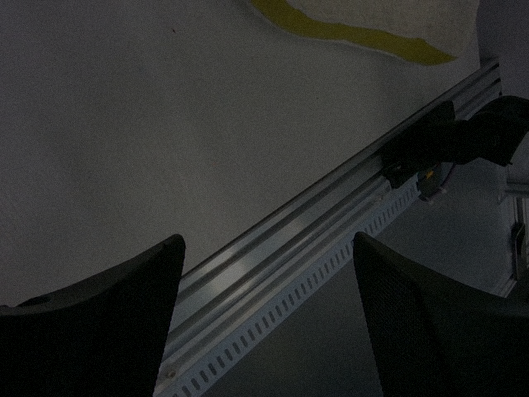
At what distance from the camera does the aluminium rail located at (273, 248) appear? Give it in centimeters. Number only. 38.1
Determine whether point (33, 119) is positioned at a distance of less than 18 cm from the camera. No.
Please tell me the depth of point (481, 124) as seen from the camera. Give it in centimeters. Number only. 41.3
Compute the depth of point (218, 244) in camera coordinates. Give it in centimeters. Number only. 34.0
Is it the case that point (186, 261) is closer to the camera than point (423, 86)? Yes.
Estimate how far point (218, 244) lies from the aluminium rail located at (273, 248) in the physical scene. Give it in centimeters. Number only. 7.2
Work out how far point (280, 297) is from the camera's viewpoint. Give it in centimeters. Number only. 39.6
